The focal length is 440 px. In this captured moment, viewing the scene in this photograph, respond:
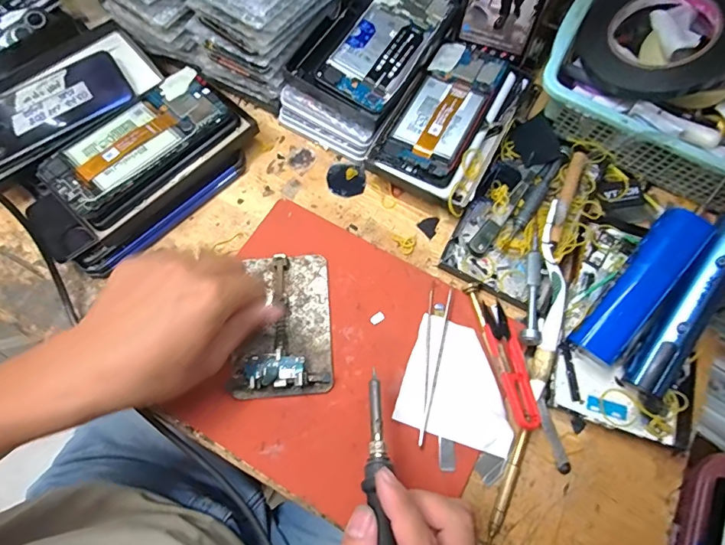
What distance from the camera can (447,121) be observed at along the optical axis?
15.71 inches

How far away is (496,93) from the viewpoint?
1.364ft

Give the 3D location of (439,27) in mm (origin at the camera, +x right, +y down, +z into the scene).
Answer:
(74, -236, 422)

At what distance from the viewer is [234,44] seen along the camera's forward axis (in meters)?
0.389

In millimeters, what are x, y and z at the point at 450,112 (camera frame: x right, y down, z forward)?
(80, -146, 402)

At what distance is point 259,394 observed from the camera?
1.123ft

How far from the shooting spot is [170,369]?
0.271 meters

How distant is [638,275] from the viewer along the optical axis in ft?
1.095

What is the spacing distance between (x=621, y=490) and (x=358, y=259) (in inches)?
10.68

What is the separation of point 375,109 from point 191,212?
0.633ft

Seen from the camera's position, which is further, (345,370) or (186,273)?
(345,370)

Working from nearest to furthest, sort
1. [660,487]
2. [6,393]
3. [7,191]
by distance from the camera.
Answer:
[6,393]
[660,487]
[7,191]

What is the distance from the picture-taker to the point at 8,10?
465 millimetres

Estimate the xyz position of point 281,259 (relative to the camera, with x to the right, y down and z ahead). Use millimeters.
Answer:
(-70, -11, 374)

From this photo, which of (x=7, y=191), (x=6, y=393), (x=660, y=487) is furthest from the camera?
(x=7, y=191)

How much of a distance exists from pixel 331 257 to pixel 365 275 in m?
0.035

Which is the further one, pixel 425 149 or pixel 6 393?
pixel 425 149

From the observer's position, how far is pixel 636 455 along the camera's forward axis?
0.338m

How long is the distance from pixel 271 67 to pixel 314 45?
53 mm

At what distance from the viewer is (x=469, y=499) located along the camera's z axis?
0.326 m

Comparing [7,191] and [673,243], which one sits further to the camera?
[7,191]

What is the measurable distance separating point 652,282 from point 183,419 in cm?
37.5

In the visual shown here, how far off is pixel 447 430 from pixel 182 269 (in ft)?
0.746
